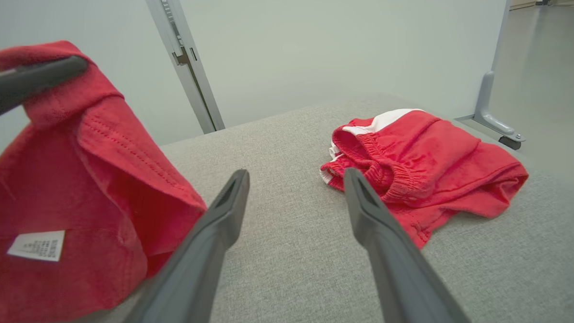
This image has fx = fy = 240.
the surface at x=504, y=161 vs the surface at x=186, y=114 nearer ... the surface at x=504, y=161
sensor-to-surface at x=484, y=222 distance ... 21.9 centimeters
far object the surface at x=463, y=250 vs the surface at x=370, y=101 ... the surface at x=370, y=101
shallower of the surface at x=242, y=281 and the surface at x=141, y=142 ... the surface at x=141, y=142
